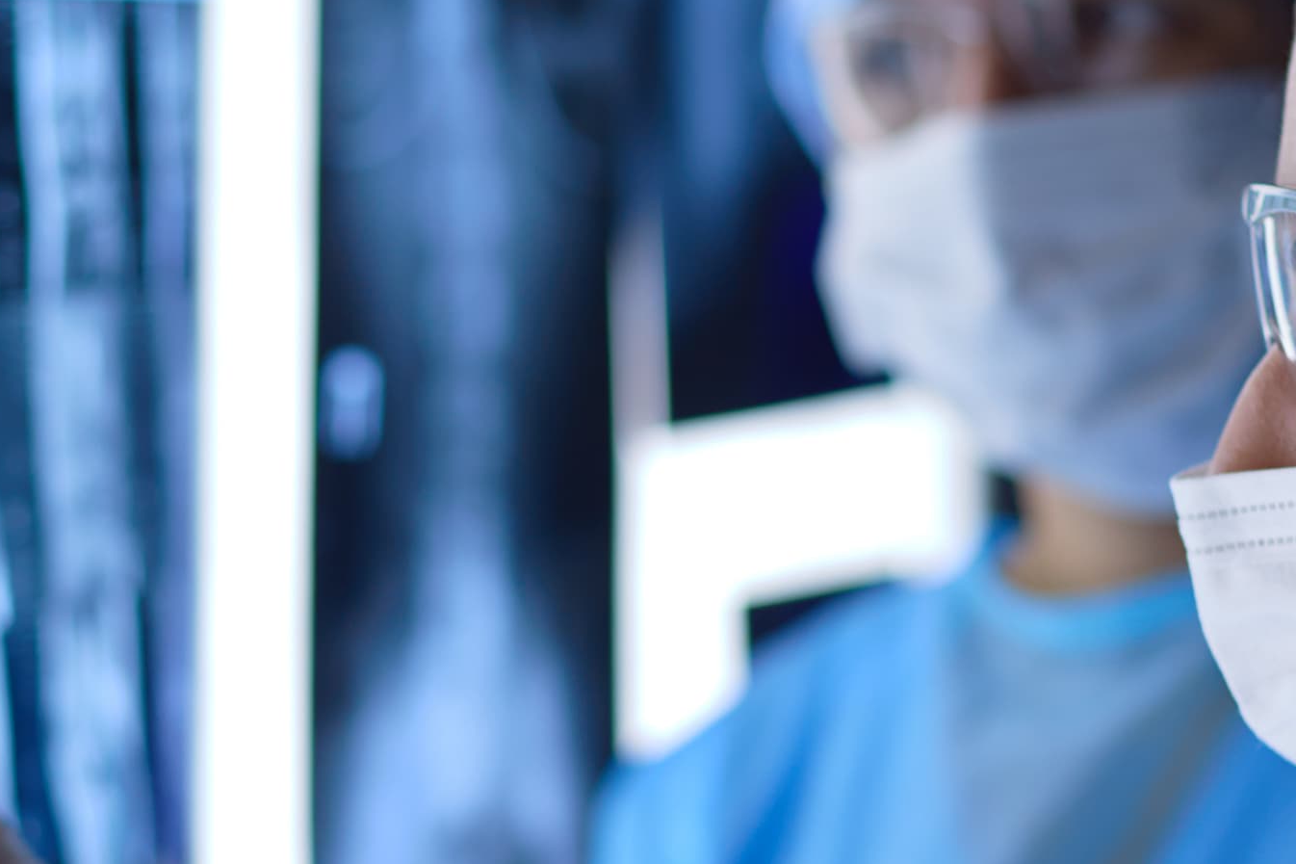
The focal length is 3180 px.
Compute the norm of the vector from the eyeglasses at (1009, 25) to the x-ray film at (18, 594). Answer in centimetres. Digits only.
37.4
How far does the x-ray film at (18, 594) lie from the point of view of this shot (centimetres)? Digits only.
89.2
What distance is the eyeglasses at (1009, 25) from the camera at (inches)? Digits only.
39.8
